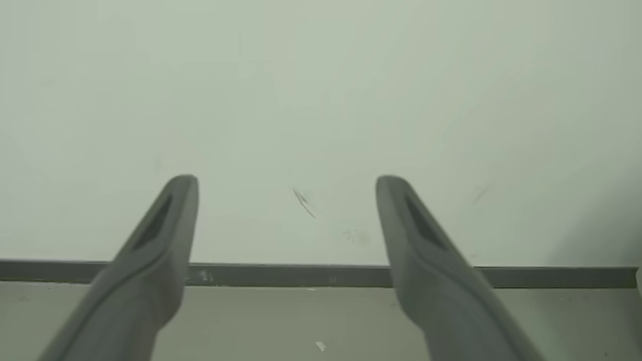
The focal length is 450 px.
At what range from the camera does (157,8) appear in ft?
1.577

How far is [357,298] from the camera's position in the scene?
2.389 ft

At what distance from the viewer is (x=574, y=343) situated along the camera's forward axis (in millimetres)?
683

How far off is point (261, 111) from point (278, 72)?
0.060 m

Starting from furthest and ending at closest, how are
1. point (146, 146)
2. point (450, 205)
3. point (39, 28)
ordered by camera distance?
1. point (450, 205)
2. point (146, 146)
3. point (39, 28)

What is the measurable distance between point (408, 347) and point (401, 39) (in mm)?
425

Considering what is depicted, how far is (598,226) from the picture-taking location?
70.1 centimetres

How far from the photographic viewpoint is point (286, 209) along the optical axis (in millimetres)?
663

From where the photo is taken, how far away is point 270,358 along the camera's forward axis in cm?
63.6

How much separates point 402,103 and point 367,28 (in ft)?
0.362

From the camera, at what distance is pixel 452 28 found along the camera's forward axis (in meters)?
0.508

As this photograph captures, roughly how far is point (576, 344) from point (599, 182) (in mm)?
236

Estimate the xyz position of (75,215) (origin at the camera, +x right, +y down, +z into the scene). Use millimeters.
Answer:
(-363, 53, 656)

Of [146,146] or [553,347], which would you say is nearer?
[146,146]

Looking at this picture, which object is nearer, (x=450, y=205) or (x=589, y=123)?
(x=589, y=123)

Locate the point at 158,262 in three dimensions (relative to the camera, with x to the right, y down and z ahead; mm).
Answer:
(-29, 15, 82)

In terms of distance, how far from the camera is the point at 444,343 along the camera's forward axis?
75 mm

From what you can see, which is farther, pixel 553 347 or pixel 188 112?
pixel 553 347

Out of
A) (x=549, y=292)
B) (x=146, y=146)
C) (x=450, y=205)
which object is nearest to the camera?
(x=146, y=146)

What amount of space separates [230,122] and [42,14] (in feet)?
0.831

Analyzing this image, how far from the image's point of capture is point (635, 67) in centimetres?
54.2

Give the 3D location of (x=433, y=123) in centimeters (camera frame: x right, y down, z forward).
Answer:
(14.5, -7.2, 58.4)

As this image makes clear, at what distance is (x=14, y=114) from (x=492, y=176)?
647 millimetres
